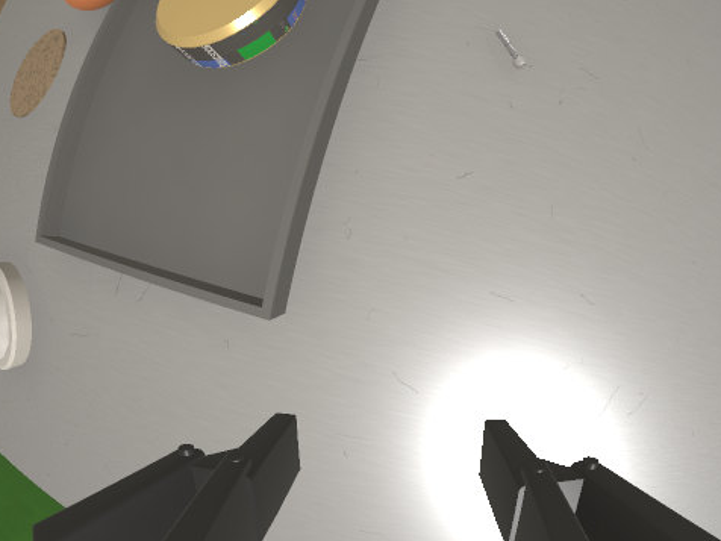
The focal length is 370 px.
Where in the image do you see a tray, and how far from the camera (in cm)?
(208, 134), 18.5 cm

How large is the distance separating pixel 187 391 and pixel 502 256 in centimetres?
19.1

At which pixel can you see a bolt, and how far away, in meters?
[512,50], 0.160 meters

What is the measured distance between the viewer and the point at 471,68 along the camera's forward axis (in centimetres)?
16.9

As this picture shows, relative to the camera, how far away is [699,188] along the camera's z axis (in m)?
0.15

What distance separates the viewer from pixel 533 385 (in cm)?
16.9

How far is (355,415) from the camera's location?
18.2 centimetres

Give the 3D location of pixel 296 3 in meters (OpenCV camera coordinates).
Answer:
(-0.038, -0.144, 0.162)

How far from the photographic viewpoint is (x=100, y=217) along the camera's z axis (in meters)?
0.20

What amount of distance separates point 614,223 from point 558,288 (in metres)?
0.05

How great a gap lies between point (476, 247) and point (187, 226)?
15.3 centimetres

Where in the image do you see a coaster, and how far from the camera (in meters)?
[49,81], 0.204 meters

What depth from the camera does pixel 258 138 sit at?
7.12 inches

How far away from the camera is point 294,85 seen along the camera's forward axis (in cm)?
17.8

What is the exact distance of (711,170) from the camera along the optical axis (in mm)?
149

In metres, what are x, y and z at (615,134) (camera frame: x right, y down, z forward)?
(0.137, -0.079, 0.159)

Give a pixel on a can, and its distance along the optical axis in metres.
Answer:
(232,2), 0.145 metres

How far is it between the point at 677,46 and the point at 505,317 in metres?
0.23
